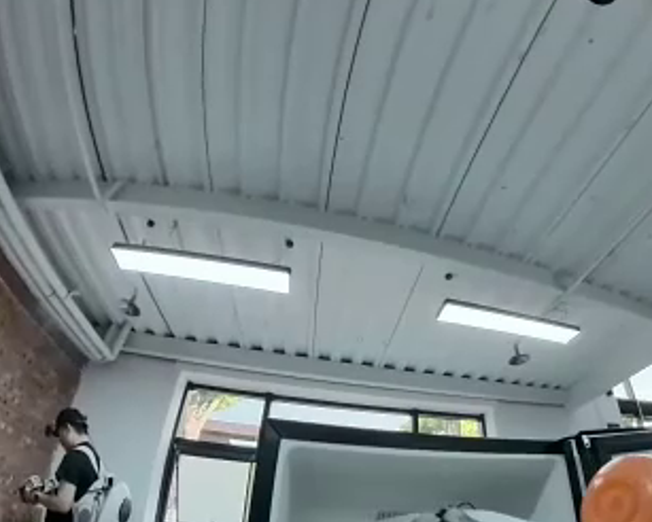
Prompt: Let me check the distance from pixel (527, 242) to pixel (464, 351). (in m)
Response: Pixel (464, 351) lies at a distance from pixel (527, 242) of about 1.47 meters.

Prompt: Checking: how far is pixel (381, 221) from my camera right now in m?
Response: The range from the camera to pixel (381, 221) is 2.08 meters.

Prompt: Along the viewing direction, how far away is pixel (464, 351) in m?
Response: The estimated depth of pixel (464, 351) from the camera is 2.95 meters.

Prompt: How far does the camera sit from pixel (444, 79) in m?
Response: The camera is separated from pixel (444, 79) by 1.48 meters.

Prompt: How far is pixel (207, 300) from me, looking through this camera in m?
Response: From where the picture was taken, pixel (207, 300) is about 2.94 meters away.

